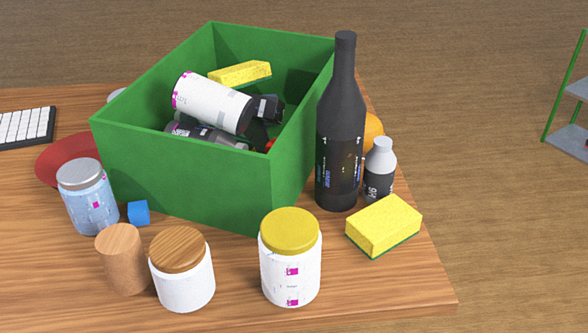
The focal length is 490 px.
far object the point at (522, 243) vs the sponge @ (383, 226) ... The point at (522, 243).
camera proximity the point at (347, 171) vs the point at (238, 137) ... The point at (347, 171).
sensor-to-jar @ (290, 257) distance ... 610 millimetres.
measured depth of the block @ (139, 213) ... 786 millimetres.
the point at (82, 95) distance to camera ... 1129 millimetres.
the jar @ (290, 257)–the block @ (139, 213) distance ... 304 millimetres.
